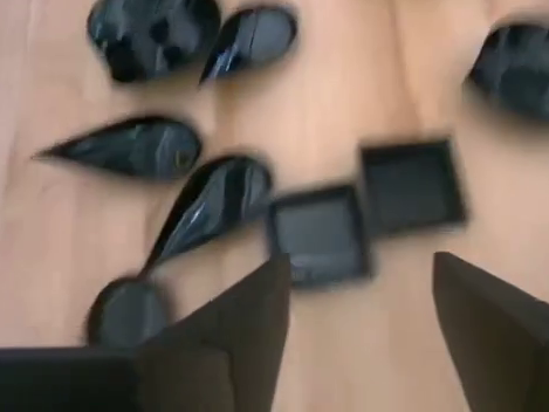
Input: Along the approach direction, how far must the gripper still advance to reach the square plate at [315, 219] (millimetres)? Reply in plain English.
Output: In the pointing direction, the distance still to close between the jaws and the square plate at [315, 219] is 120 mm.
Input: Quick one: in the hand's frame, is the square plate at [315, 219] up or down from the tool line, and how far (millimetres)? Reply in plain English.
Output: For the arm to point straight at the square plate at [315, 219], its up/down shift in gripper coordinates is 36 mm down.
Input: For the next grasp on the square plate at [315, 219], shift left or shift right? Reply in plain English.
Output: In this image, the square plate at [315, 219] sits on the gripper's left.
